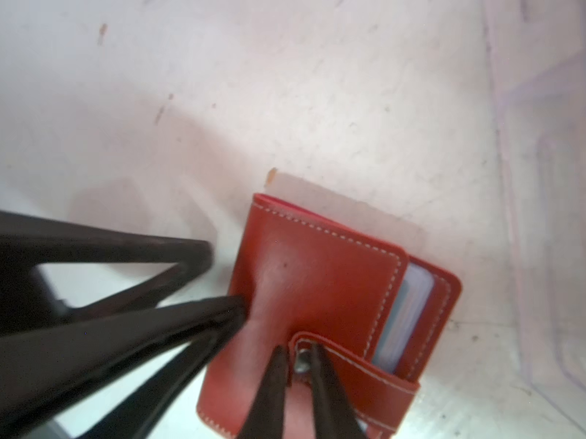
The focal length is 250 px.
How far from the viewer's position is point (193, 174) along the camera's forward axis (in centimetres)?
12.9

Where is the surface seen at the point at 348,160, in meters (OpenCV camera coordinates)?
(0.024, -0.024, 0.105)

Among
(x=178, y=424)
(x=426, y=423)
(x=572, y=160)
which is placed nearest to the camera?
(x=572, y=160)

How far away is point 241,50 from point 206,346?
0.12 meters

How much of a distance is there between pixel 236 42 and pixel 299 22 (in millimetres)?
31

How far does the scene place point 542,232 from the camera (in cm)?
8.6

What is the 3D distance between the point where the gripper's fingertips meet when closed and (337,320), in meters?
0.02

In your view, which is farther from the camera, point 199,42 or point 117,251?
point 199,42

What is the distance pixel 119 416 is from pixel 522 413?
144 mm

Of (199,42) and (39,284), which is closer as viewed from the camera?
(39,284)

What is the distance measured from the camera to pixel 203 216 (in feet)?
0.42

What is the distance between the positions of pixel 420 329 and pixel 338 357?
35 mm

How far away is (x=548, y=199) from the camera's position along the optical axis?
0.279 ft

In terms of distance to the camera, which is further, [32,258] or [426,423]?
[426,423]

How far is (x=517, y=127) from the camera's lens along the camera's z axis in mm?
86

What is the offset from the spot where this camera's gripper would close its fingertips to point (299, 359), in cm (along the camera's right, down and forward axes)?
(0.2, 0.0, -0.1)

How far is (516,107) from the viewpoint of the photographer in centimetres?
8.6

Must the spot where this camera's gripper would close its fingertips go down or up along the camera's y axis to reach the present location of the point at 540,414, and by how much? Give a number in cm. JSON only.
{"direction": "down", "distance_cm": 1.8}

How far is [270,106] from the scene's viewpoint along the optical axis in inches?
4.48

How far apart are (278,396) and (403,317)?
60 mm

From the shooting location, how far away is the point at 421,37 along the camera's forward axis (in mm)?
93

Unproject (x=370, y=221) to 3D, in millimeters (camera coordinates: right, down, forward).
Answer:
(33, 1, 104)

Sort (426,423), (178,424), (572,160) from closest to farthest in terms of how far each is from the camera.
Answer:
(572,160), (426,423), (178,424)

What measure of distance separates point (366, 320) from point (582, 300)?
0.07 meters

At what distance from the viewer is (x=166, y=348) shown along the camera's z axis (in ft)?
0.25

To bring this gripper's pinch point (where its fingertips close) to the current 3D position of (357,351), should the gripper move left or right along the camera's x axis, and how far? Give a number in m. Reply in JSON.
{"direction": "right", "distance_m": 0.024}

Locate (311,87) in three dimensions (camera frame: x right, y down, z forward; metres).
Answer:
(0.008, -0.054, 0.108)
